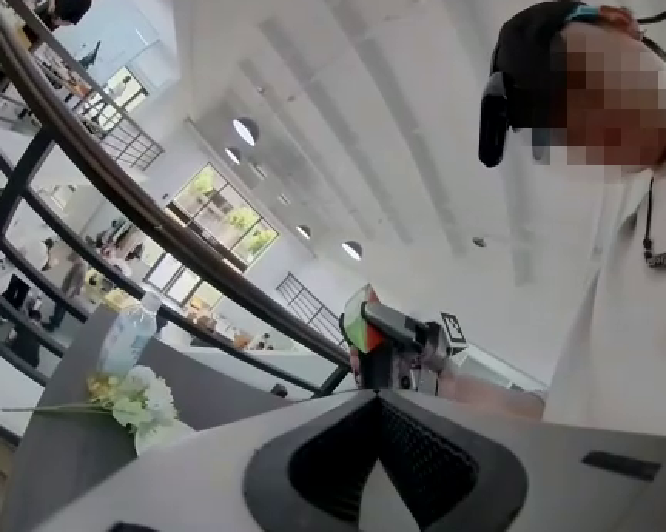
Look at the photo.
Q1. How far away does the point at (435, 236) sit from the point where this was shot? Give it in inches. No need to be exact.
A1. 179 inches

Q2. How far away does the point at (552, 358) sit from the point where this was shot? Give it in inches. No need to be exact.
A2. 96 inches

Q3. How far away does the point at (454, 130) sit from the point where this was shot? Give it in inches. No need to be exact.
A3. 96 inches

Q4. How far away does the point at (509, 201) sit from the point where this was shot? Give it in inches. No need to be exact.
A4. 91 inches

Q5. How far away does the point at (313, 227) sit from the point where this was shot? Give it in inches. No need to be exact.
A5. 297 inches

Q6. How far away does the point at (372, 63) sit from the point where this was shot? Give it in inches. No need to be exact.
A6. 97 inches

